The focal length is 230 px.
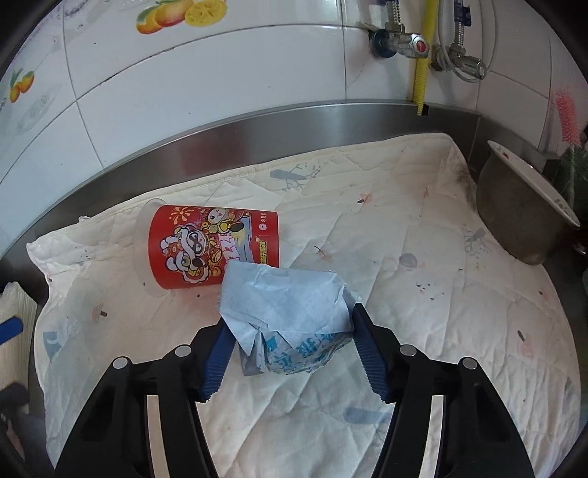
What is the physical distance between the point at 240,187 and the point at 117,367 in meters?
0.232

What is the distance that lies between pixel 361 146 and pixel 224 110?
0.179 m

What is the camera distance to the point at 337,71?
0.211m

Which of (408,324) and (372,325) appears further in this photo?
(408,324)

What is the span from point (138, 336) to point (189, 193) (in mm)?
167

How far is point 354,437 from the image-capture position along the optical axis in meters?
0.112

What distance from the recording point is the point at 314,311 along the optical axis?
0.325 feet

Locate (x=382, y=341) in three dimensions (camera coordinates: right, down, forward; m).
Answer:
(0.037, 0.038, 0.083)

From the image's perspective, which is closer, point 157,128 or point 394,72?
point 157,128

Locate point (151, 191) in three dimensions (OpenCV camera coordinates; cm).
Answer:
(-16.9, -7.0, 22.4)

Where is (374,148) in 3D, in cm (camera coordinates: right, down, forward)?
(11.0, -13.8, 27.1)

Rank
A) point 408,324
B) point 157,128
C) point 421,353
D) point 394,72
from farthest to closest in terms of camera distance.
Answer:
point 394,72 > point 157,128 > point 408,324 > point 421,353

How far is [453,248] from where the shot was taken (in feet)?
0.687

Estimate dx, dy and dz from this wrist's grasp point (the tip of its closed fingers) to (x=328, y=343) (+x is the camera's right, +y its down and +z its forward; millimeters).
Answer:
(15, 7, -30)

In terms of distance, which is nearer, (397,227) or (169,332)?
(169,332)

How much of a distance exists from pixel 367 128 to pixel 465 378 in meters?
0.290

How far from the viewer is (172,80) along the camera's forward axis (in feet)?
0.545

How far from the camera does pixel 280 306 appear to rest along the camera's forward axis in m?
0.097

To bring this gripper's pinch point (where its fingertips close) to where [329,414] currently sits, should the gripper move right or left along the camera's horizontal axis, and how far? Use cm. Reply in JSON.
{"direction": "right", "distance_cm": 2.4}

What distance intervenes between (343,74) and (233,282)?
27.6 cm

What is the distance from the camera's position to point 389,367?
6.9cm

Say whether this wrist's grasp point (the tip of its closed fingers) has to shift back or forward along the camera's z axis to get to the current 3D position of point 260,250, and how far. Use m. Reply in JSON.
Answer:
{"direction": "forward", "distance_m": 0.037}

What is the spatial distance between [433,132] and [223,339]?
1.292 ft

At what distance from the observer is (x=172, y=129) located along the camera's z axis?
0.208m

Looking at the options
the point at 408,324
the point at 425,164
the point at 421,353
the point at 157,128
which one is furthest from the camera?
the point at 425,164

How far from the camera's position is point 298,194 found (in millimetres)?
279

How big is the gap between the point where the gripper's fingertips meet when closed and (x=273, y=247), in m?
0.057
